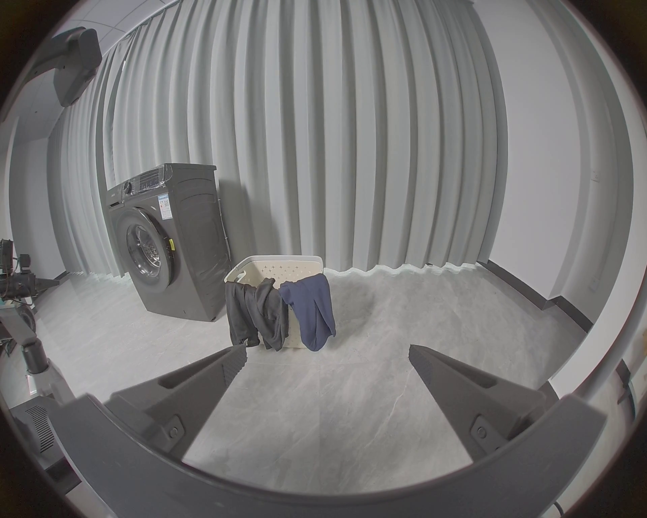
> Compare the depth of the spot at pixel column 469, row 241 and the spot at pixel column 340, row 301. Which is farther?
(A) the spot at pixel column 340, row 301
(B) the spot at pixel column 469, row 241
B
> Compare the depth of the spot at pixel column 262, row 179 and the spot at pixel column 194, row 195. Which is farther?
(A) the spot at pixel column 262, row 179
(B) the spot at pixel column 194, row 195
A
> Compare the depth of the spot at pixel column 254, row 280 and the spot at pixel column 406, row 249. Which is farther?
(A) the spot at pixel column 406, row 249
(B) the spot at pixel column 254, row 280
A
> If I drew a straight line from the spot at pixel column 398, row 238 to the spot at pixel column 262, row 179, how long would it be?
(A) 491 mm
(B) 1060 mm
B
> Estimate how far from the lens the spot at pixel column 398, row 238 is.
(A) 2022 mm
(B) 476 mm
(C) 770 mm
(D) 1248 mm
D
